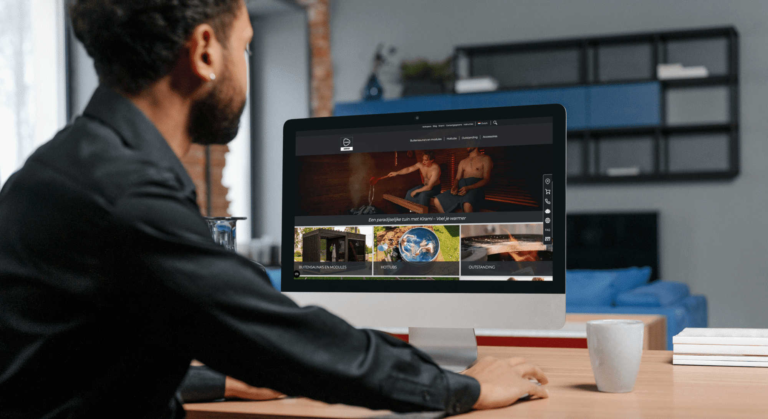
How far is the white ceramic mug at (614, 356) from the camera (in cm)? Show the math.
Opposite edges: (615, 319), (615, 392)
Real size ~ 9.7 cm
Size in pixels = 392 - 319 = 73 px
Focal length ~ 700 px
Distance from the camera = focal length * real size / size in pixels = 700 * 9.7 / 73 = 93.0 cm
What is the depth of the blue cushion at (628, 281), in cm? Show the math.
Opposite edges: (612, 282), (650, 276)
Real size ~ 19.9 cm
Size in pixels = sqrt((650 - 612)**2 + (282 - 276)**2) = 38 px
Distance from the camera = focal length * real size / size in pixels = 700 * 19.9 / 38 = 366.6 cm
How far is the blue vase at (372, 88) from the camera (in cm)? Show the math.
Opposite edges: (373, 73), (373, 100)
Real size ~ 24.2 cm
Size in pixels = 100 - 73 = 27 px
Distance from the camera = focal length * real size / size in pixels = 700 * 24.2 / 27 = 627.4 cm
